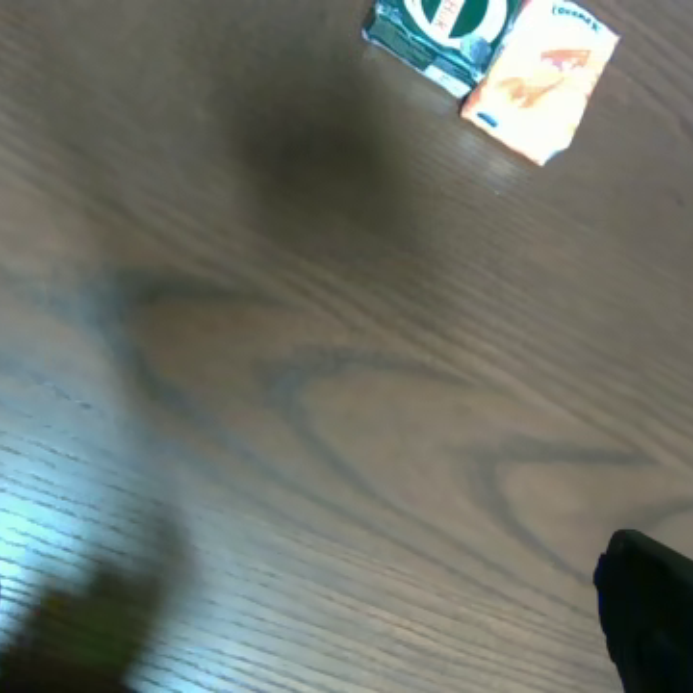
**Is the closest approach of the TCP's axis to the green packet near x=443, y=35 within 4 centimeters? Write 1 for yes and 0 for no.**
0

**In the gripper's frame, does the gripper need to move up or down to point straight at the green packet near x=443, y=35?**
up

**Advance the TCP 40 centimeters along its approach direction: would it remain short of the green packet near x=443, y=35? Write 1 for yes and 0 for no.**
0

